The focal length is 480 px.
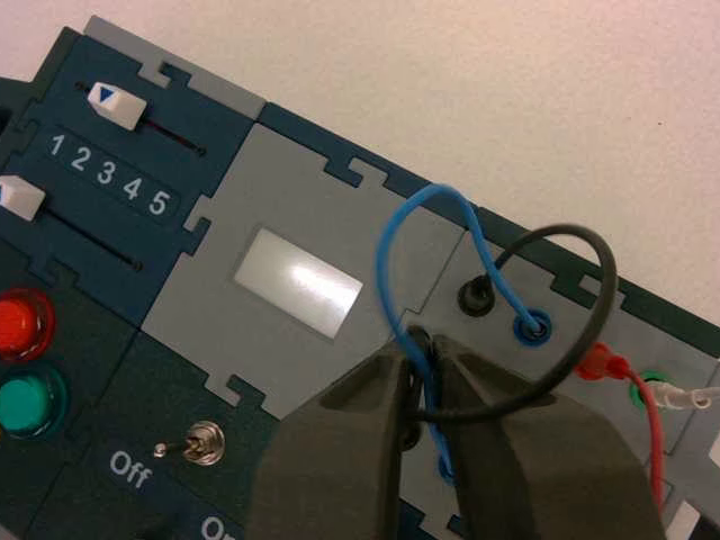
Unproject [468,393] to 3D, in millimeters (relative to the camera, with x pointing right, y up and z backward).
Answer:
(22, -25, -96)

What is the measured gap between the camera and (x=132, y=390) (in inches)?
8.10

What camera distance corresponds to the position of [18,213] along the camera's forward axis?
0.712ft

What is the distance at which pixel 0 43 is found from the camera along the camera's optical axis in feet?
1.11

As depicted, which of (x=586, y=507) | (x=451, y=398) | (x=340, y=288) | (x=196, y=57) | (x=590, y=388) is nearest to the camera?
(x=586, y=507)

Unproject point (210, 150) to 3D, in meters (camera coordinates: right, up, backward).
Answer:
(-0.063, 0.051, -0.209)

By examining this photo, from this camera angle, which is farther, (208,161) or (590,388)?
(208,161)

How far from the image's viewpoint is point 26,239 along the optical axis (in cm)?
22.5

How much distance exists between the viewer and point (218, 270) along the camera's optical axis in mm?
203

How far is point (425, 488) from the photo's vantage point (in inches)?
6.90

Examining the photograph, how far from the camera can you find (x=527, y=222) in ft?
0.85

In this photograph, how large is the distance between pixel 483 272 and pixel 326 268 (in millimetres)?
61

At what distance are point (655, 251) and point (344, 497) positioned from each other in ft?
0.79

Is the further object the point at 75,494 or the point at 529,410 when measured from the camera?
the point at 75,494

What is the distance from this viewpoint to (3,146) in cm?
23.3

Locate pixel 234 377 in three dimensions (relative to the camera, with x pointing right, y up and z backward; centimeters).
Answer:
(-5.0, -4.3, -19.6)

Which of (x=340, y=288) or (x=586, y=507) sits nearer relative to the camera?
(x=586, y=507)

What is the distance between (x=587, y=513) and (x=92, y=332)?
20.7cm

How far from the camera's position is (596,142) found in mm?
256

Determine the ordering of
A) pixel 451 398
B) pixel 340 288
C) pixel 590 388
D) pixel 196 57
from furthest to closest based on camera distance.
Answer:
pixel 196 57, pixel 340 288, pixel 590 388, pixel 451 398

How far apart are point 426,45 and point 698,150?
163 millimetres

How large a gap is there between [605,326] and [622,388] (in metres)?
0.02

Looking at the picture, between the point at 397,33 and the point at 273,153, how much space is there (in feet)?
0.46
